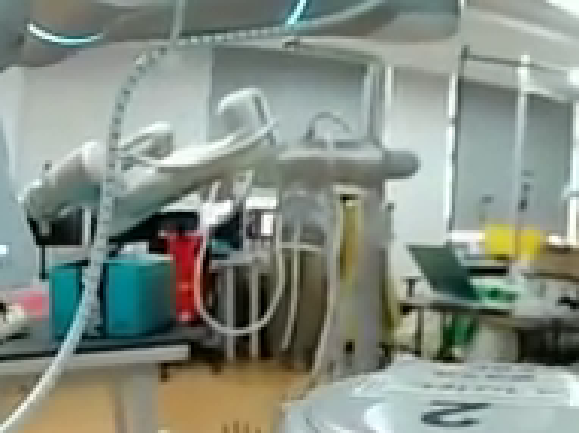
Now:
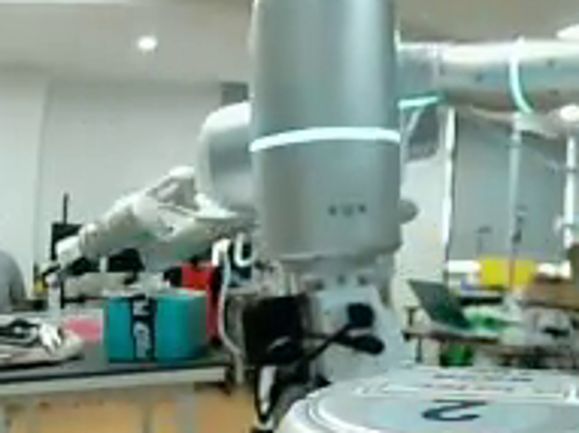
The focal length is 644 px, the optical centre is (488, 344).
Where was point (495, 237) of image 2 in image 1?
[499, 206]
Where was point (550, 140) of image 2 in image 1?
[557, 104]
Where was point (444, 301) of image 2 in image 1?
[447, 268]
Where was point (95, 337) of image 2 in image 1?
[42, 311]
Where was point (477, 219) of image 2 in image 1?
[480, 189]
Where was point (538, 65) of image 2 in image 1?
out of view
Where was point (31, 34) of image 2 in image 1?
out of view
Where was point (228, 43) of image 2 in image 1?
out of view
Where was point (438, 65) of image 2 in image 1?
out of view
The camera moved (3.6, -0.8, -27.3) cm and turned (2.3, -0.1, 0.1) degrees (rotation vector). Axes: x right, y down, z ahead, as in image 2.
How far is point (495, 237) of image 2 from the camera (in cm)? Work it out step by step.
Match in image 1: (499, 206)
Lens distortion: small
Corrected for the turn = (499, 206) rotated by (-2.3, 0.1, -0.1) degrees = (500, 233)
Disparity in x = 500 - 495 = 5 px, too small to triangulate
Estimated depth ≈ 519.0 cm
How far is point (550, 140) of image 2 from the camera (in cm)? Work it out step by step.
Match in image 1: (557, 104)
Lens distortion: too large to triangulate
Estimated depth ≈ 522.7 cm
